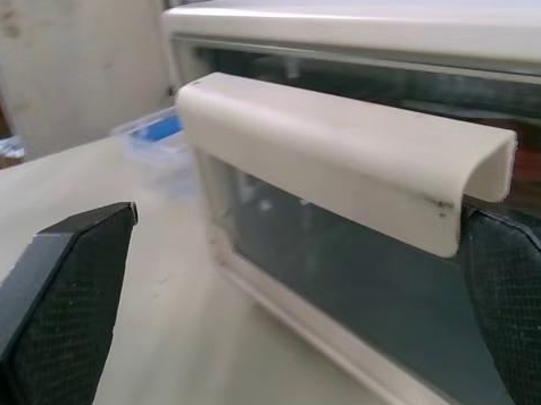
[request] Depth to the wide cream bar handle at pixel <342, 152>, please. [mm] Answer in a sentence.
[reply] The distance between the lens and the wide cream bar handle at pixel <342, 152> is 114 millimetres.
[request] What's the depth to the surface at <448, 192>? [mm] Answer in a sentence.
[reply] Relative to the camera, the surface at <448, 192> sits at a depth of 91 millimetres.
[request] Which is closer to where the photo was taken from, the surface at <88, 254> or the surface at <234, 272>? Answer in a sentence.
[reply] For the surface at <88, 254> versus the surface at <234, 272>, closer to the camera is the surface at <88, 254>.
[request] depth from camera for the surface at <221, 186>
[mm] Answer in a sentence.
[reply] Measured from the camera, the surface at <221, 186> is 282 millimetres away.
